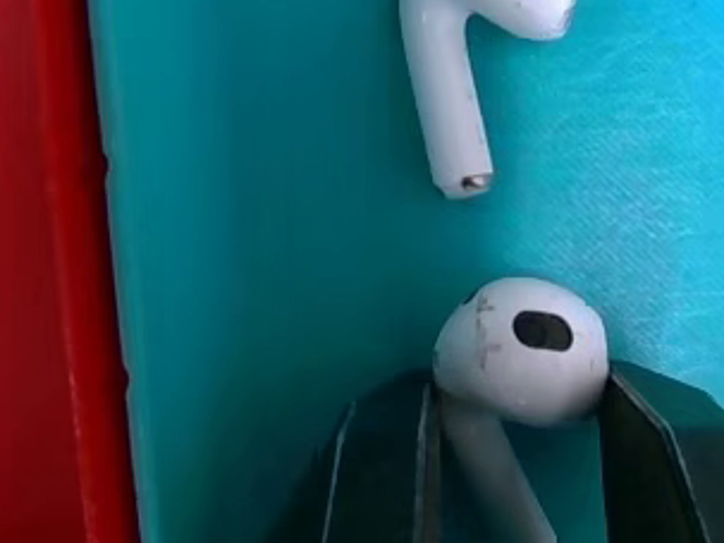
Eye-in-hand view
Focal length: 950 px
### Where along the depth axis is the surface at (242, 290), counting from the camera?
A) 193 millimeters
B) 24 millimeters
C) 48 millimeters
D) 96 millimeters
D) 96 millimeters

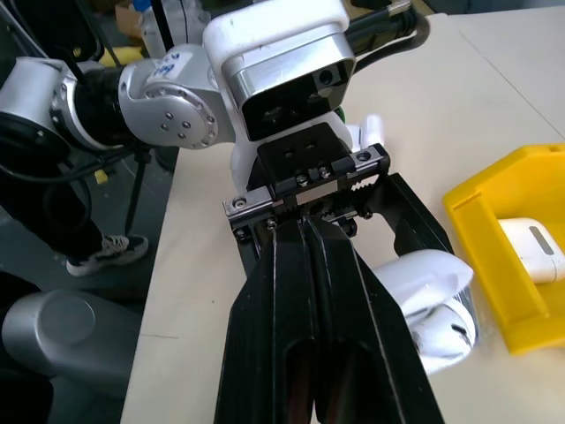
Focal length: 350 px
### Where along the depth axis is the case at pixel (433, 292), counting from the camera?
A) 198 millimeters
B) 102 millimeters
B) 102 millimeters

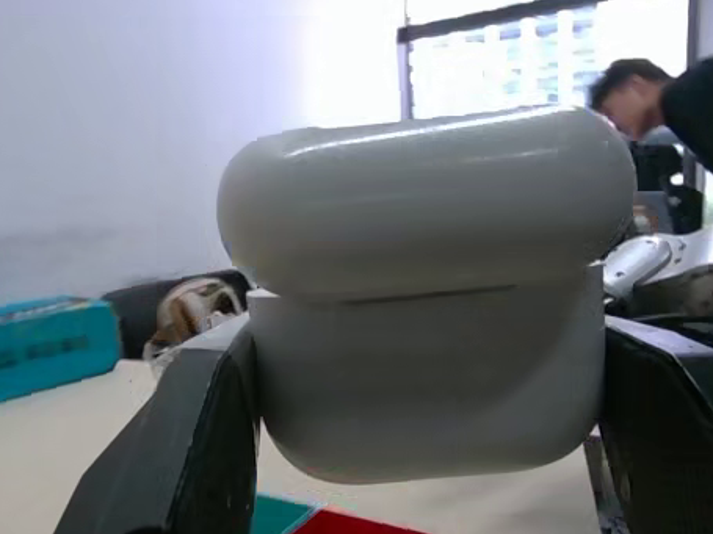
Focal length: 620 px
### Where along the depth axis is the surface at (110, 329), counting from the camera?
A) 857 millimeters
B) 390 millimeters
A) 857 millimeters

